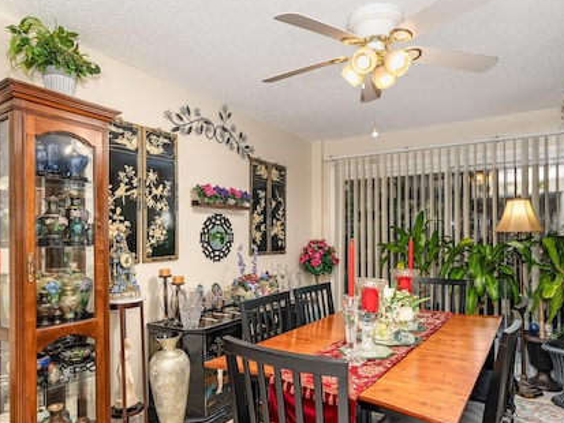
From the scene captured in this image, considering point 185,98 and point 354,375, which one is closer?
point 354,375

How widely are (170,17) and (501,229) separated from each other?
3.16 m

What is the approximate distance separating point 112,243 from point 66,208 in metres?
0.54

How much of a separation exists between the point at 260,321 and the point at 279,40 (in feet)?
5.65

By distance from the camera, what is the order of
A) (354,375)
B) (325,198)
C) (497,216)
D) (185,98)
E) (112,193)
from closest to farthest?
(354,375), (112,193), (185,98), (497,216), (325,198)

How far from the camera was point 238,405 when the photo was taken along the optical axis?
1.49m

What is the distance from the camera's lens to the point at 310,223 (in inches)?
208

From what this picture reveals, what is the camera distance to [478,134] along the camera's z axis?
172 inches

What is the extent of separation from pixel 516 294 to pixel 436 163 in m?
1.62

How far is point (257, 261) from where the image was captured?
13.9 feet

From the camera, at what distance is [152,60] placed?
2.87 meters

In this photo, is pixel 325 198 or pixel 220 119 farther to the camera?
pixel 325 198

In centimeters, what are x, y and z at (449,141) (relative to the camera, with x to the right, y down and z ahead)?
(185, -77, 451)

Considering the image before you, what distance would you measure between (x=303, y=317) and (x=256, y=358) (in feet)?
4.53

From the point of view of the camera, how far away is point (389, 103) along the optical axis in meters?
3.82

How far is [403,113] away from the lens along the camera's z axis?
4138 mm

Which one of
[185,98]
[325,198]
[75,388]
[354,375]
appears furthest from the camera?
[325,198]

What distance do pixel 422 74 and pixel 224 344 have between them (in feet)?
8.73

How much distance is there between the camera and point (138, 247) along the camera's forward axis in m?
2.96

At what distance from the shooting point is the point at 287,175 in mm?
4810

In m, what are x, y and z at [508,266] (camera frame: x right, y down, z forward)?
(2.12, 0.52, 3.78)

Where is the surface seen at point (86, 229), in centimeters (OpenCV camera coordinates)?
(-112, 11, 228)

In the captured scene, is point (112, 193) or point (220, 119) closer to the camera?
point (112, 193)
